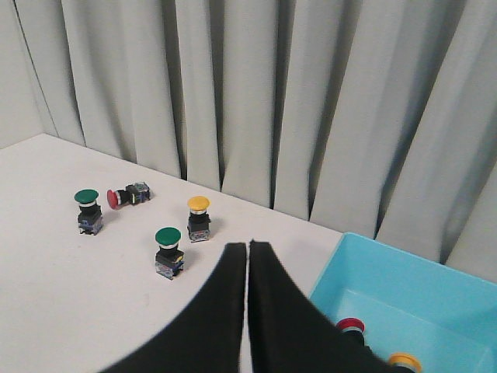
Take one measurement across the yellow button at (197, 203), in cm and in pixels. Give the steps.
True size ≈ 3.6 cm
Edges: (188, 203), (209, 203)
Size in the image = 209 − 188 = 21 px
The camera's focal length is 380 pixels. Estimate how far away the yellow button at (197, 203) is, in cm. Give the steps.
Distance from the camera = focal length × true size / size in the image = 380 × 3.6 / 21 = 65.1 cm
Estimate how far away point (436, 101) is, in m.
0.530
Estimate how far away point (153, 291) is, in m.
0.587
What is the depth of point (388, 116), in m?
0.581
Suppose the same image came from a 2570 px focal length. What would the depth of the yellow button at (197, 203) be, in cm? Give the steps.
Distance from the camera = focal length × true size / size in the image = 2570 × 3.6 / 21 = 440.6 cm
